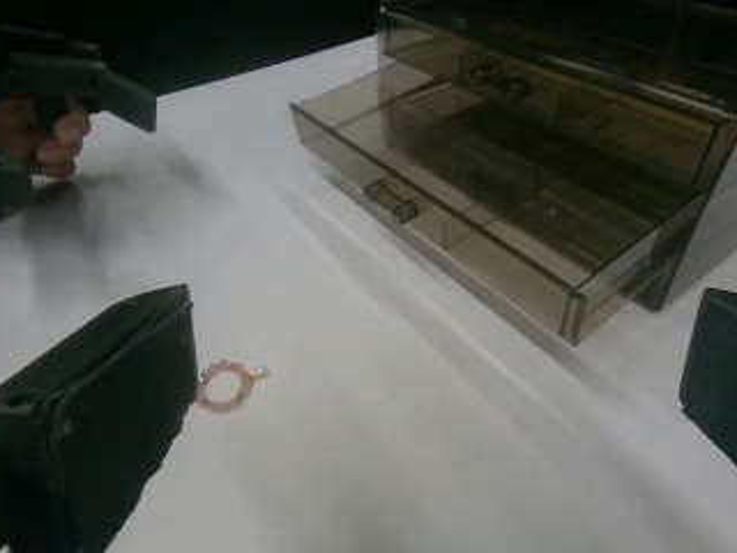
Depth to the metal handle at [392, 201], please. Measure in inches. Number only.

10.2

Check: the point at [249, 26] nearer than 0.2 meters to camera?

Nope

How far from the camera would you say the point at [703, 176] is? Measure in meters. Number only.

0.196

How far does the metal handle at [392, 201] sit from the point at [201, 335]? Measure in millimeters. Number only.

121

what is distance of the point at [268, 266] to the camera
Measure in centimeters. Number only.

29.7

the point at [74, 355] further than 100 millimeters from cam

Nope

